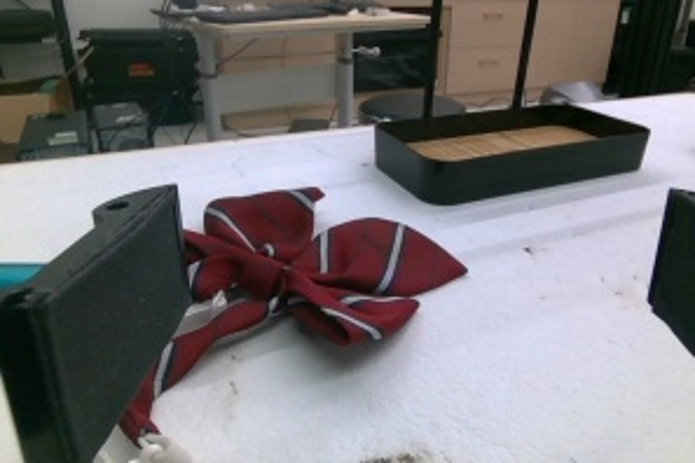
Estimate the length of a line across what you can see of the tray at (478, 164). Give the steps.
True size ~ 20.1 cm
Edge pixels: (378, 167), (646, 140)
Size in pixels = sqrt((646 - 378)**2 + (167 - 140)**2) = 269 px
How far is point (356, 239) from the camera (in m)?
0.253
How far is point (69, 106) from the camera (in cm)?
242.5
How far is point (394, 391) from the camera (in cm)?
17.9
